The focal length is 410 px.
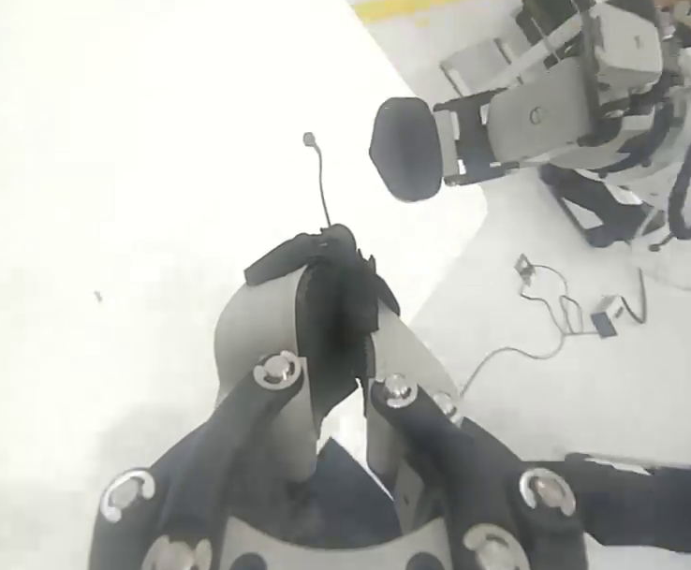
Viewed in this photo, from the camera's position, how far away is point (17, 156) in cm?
30.1

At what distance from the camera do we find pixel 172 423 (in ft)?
1.00

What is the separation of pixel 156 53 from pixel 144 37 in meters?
0.02

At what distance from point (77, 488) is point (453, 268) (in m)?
1.46

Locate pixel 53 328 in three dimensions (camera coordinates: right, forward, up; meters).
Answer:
(-0.197, 0.283, -0.028)

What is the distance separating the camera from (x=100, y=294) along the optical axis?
30.5 cm

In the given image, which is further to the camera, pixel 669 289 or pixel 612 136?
pixel 669 289

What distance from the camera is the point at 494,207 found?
186.3 cm

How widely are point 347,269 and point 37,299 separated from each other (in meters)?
0.26

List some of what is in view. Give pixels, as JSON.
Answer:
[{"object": "thin black plastic zip tie", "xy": [322, 185]}]

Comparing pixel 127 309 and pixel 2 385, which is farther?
pixel 127 309

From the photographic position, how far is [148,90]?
37.6cm

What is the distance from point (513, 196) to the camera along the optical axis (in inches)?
77.72

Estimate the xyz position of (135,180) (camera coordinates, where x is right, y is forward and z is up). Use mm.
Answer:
(-174, 344, 87)

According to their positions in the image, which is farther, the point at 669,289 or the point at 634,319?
the point at 669,289

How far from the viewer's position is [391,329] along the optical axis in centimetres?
10.7

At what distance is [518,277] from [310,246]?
1828 millimetres

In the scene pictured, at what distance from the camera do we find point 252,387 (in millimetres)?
89
